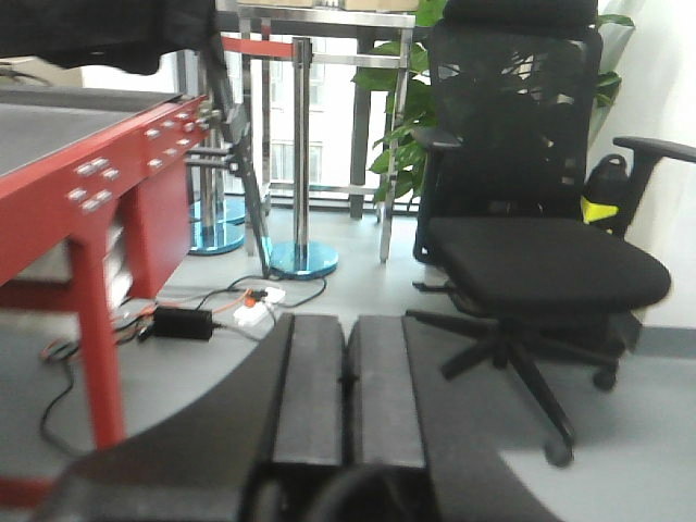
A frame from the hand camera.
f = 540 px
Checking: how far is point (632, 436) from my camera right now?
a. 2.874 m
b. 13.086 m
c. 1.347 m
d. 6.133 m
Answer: c
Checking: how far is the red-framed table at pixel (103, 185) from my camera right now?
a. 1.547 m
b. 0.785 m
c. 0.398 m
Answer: b
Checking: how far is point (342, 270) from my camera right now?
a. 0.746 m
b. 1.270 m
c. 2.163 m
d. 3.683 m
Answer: c
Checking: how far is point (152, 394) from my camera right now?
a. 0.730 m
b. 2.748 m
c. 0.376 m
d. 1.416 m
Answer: d
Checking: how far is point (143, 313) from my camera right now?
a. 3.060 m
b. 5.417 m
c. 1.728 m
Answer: c
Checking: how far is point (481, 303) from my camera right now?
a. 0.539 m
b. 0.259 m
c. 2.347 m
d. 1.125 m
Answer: d
